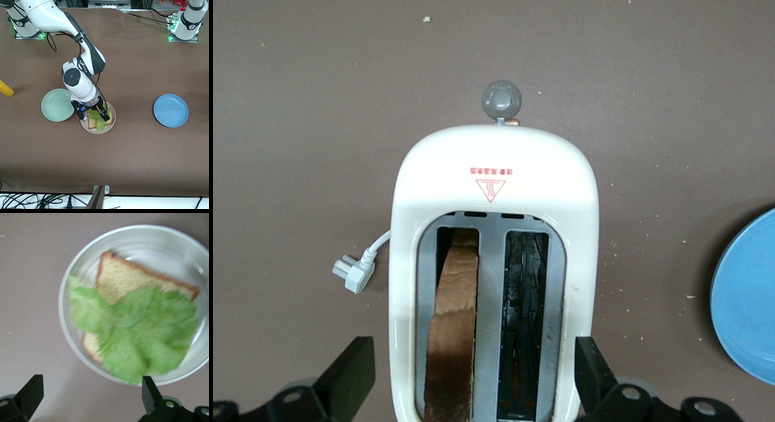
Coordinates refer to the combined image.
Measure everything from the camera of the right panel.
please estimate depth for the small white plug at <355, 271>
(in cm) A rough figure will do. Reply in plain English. Measured from the camera, the small white plug at <355, 271> is 35cm away.
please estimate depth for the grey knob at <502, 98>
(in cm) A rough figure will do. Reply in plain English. Measured from the camera, the grey knob at <502, 98> is 20cm away.
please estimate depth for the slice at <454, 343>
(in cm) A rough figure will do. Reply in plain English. Measured from the camera, the slice at <454, 343> is 14cm away.
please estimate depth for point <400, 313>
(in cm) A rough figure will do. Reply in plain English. Measured from the camera, point <400, 313> is 21cm away.
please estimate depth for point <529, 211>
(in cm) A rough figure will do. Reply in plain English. Measured from the camera, point <529, 211> is 20cm away.
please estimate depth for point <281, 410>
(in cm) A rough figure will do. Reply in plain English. Measured from the camera, point <281, 410> is 10cm away.
